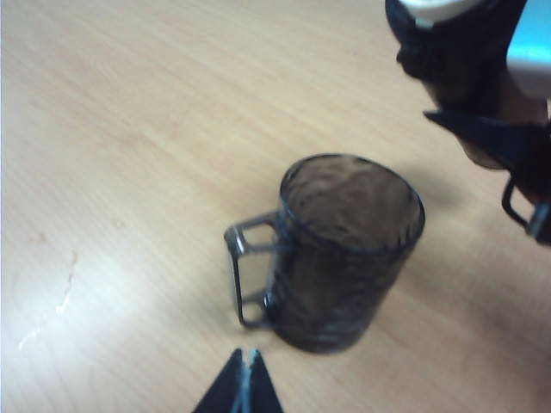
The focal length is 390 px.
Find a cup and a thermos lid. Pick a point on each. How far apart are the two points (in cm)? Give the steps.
Cup: at (344, 250), depth: about 17.6 cm
Thermos lid: at (457, 43), depth: about 16.3 cm
Offset across the image: about 9.8 cm
Depth offset = 17.6 - 16.3 = 1.3 cm
Distance = sqrt(offset across the image^2 + depth offset^2) = sqrt(9.8^2 + 1.3^2) = 9.9 cm
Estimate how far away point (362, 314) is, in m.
0.217
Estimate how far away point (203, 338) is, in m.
0.235
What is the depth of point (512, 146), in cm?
20.7
